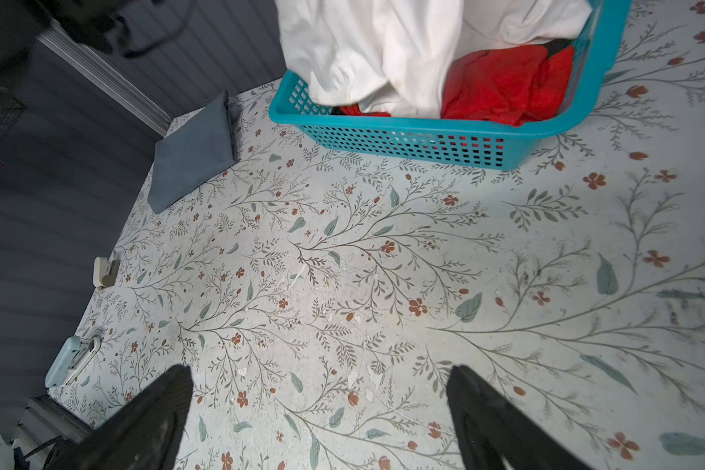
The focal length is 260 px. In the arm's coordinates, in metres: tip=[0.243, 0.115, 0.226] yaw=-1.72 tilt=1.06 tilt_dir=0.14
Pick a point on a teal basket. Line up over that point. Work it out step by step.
Teal basket: at (502, 149)
Where the gripper would land: (417, 384)
Gap right in the image: about 0.124 m
Gap up in the image: about 0.184 m
Image right, in the arm's axes = (cos(yaw), sin(yaw)) = (cos(-1.72), sin(-1.72)) = (-0.149, -0.989)
Image up, in the arm's axes = (-sin(yaw), cos(yaw)) = (0.989, -0.149)
Move = gap right * image right + gap up * image up = 0.124 * (-0.149, -0.989) + 0.184 * (0.989, -0.149) = (0.164, -0.150) m
New position = tip + move = (0.243, 0.115) + (0.164, -0.150) = (0.407, -0.035) m
Distance to move = sqrt(0.164^2 + (-0.150)^2) = 0.222 m
Lined up already (within 0.02 m)? 0.222 >= 0.02, so no
